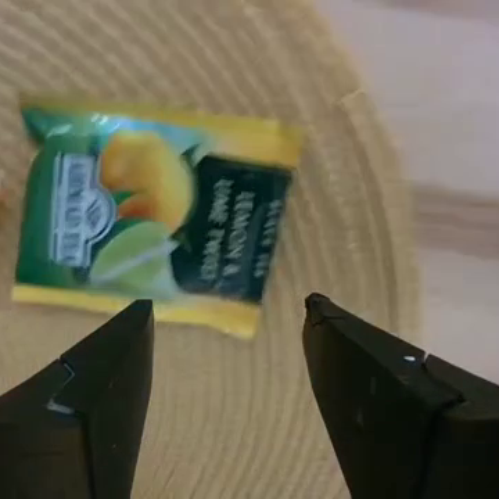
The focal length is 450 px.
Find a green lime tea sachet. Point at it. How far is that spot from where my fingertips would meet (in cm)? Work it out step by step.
Where the fingertips would meet: at (239, 324), depth ≈ 10.9 cm
Green lime tea sachet: at (158, 185), depth ≈ 12.8 cm
Ahead = object depth - fingertip depth = 12.8 - 10.9 = 1.9 cm
Right of the fingertips ≈ -2.1 cm
Down from the fingertips ≈ -3.6 cm
Straight-line distance = sqrt(ahead^2 + right^2 + down^2) = sqrt(1.9^2 + (-2.1)^2 + (-3.6)^2) = 4.6 cm
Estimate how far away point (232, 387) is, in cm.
15.5
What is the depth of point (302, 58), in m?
0.121
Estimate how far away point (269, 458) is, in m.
0.163
